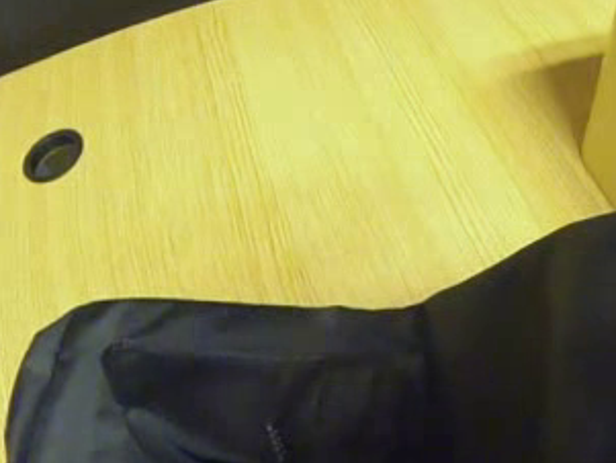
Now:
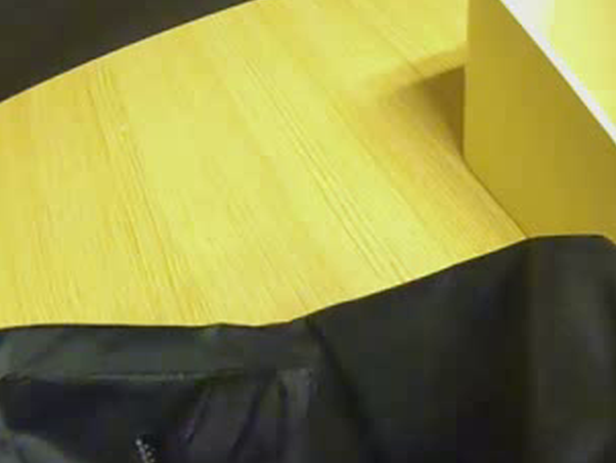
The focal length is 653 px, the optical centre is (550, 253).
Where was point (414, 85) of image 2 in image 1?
[537, 71]
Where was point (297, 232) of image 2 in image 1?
[407, 211]
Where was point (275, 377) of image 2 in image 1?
[392, 365]
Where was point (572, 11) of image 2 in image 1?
out of view
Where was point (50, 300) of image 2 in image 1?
[143, 251]
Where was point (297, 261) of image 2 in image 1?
[404, 240]
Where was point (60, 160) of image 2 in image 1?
[163, 105]
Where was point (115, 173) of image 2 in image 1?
[220, 126]
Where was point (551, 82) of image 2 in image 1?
out of view
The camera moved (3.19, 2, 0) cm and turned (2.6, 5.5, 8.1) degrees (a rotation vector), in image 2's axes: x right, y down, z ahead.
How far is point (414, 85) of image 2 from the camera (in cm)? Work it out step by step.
In image 1: (537, 71)
Lens distortion: too large to triangulate
Depth ≈ 51.7 cm
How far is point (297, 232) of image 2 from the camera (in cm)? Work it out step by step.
In image 1: (407, 211)
Lens distortion: too large to triangulate
Depth ≈ 42.1 cm
